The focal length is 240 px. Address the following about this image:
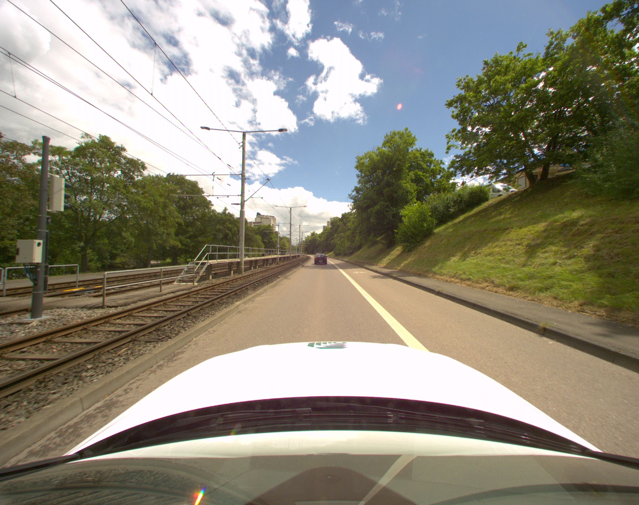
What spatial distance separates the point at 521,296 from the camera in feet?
22.2

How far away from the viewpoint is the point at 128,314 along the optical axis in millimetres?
6072

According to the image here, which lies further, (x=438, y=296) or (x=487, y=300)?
(x=438, y=296)

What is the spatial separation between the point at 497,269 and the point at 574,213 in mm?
4000

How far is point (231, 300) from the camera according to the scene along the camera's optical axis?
25.3 ft

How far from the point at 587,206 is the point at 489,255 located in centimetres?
407

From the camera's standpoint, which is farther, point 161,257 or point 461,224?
point 161,257

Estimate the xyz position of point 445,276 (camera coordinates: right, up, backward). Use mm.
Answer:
(5745, -1194, -11349)

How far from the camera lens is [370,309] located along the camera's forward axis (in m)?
6.43

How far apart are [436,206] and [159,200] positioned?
29226 mm

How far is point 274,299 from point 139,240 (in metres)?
23.4

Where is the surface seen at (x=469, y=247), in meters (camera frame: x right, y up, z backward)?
(7.81, 0.19, -12.83)

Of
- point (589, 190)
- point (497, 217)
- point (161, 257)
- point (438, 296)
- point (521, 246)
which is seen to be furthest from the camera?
point (161, 257)

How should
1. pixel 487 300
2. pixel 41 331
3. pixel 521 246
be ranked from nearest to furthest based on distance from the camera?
1. pixel 41 331
2. pixel 487 300
3. pixel 521 246

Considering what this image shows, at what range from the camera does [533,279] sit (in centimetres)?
714

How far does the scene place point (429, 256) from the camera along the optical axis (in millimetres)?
15906

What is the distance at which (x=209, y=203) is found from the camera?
45.5 meters

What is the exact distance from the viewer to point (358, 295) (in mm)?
8525

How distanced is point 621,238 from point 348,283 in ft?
29.3

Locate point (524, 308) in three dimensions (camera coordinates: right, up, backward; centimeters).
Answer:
(464, -131, -555)

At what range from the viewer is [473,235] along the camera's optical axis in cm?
1379

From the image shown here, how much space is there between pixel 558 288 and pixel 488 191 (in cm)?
2384
